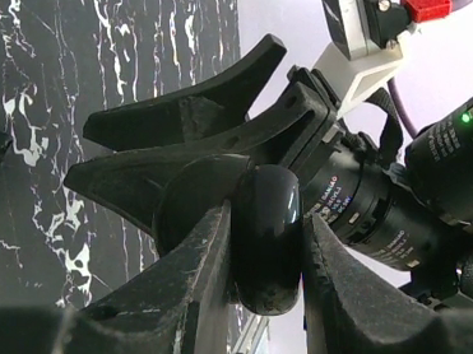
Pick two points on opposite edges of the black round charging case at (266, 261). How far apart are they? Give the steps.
Actual size ~ 4.3 cm
Edge pixels: (266, 164), (266, 315)
Apparent size = 315 - 164 = 151 px
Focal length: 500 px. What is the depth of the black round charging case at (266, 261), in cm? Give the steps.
Depth = focal length * actual size / apparent size = 500 * 4.3 / 151 = 14.2 cm
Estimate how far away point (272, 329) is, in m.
0.902
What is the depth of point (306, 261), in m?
0.122
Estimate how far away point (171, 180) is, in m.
0.232
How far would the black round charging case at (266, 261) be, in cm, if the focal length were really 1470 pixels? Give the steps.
Depth = focal length * actual size / apparent size = 1470 * 4.3 / 151 = 41.9 cm
